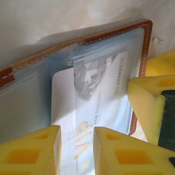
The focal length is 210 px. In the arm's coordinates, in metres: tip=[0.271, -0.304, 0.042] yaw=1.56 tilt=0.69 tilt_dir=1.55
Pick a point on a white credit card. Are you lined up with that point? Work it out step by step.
White credit card: pixel (90, 91)
Going straight down, the gripper lands at: (60, 119)
Error right in the image ≈ 0.020 m
Error up in the image ≈ 0.009 m
Image right, in the arm's axes = (cos(yaw), sin(yaw)) = (cos(1.56), sin(1.56)) = (0.011, 1.000)
Image up, in the arm's axes = (-sin(yaw), cos(yaw)) = (-1.000, 0.011)
Move = error right * image right + error up * image up = 0.020 * (0.011, 1.000) + 0.009 * (-1.000, 0.011) = (-0.009, 0.020) m
New position = tip + move = (0.271, -0.304) + (-0.009, 0.020) = (0.262, -0.284) m
Distance to move = sqrt((-0.009)^2 + 0.020^2) = 0.022 m
Lined up (within 0.02 m)? 0.022 >= 0.02, so no
